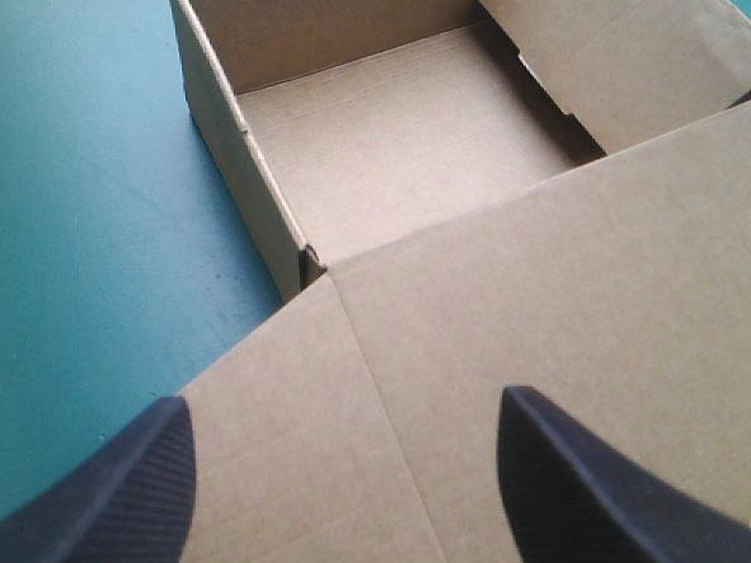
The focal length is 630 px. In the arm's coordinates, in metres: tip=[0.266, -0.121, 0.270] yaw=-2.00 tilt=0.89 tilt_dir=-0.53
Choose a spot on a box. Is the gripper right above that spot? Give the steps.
Box: pixel (362, 121)
Where the gripper would land: (308, 534)
Error right in the picture ≈ 0.040 m
Error up in the picture ≈ 0.261 m
Picture right, in the arm's axes = (cos(yaw), sin(yaw)) = (cos(-2.00), sin(-2.00)) = (-0.416, -0.909)
Picture up, in the arm's axes = (-sin(yaw), cos(yaw)) = (0.909, -0.416)
Move = error right × picture right + error up × picture up = 0.040 × (-0.416, -0.909) + 0.261 × (0.909, -0.416) = (0.221, -0.145) m
Target = tip + move = (0.266, -0.121) + (0.221, -0.145) = (0.487, -0.266) m
Length of the move = √(0.221² + (-0.145)²) = 0.264 m
Lined up (within 0.02 m)? 0.264 ≥ 0.02, so no
